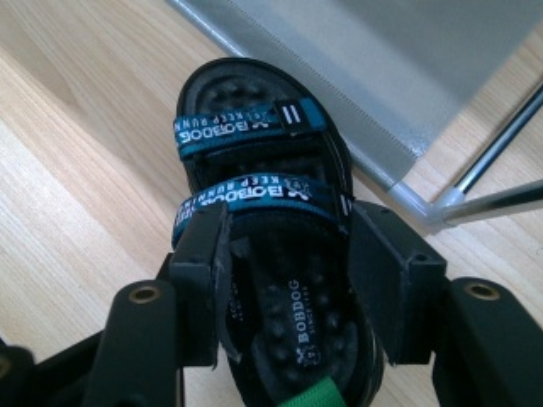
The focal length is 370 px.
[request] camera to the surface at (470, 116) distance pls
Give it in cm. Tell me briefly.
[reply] Close to 22.6 centimeters.
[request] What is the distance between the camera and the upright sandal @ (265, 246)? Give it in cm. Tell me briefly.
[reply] It's roughly 18.5 centimeters from the lens.
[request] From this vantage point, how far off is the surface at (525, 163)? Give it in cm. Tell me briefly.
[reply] Looks like 22.3 centimeters.
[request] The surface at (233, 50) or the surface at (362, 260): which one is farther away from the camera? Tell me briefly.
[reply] I'd go with the surface at (233, 50).
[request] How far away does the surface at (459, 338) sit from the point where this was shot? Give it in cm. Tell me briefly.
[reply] 6.3 centimeters from the camera.
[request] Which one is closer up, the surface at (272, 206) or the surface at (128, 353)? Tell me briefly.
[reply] The surface at (128, 353) sits closer.
